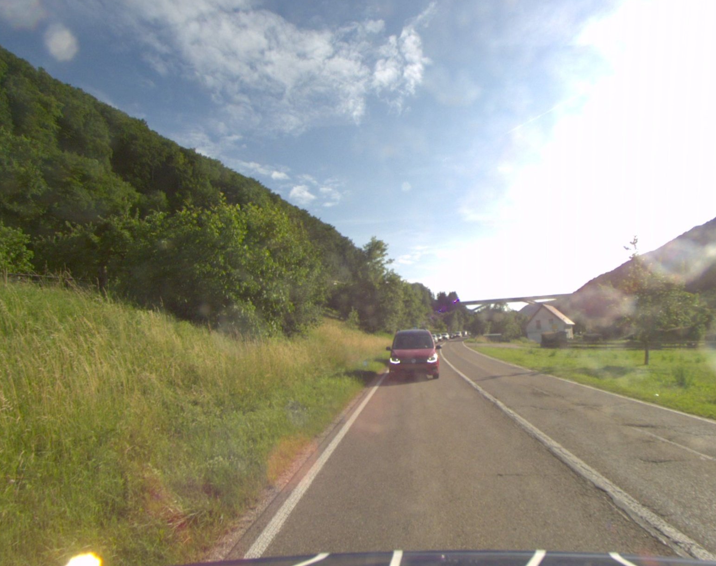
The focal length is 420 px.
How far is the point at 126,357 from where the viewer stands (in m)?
9.01

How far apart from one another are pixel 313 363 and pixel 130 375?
25.3 feet

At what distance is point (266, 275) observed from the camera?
59.1ft

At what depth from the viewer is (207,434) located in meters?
6.73

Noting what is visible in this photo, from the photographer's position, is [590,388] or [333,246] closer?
[590,388]

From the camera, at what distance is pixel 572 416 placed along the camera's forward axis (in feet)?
24.3

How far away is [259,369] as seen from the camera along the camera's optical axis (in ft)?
37.7

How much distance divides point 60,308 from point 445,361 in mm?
18716

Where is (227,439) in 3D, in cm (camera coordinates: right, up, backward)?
(-184, -225, -600)

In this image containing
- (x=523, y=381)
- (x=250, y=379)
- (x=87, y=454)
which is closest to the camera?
(x=87, y=454)

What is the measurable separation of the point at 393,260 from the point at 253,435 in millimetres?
52876

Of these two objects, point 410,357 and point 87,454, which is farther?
point 410,357

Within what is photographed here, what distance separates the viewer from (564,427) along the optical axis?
6584 millimetres

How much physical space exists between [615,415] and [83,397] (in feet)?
28.0

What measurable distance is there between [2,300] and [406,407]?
9006 millimetres

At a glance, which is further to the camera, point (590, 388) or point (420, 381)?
point (420, 381)

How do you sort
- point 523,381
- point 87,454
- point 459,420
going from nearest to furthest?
1. point 87,454
2. point 459,420
3. point 523,381

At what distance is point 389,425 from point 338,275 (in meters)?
69.5

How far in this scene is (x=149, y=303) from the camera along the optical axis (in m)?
15.6

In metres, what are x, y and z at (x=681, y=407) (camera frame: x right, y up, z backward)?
(6.67, -2.54, -7.79)

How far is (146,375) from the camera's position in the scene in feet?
28.3

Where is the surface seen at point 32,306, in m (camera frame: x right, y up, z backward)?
(-6.70, -0.57, -9.52)

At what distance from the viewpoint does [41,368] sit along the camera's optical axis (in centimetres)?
677
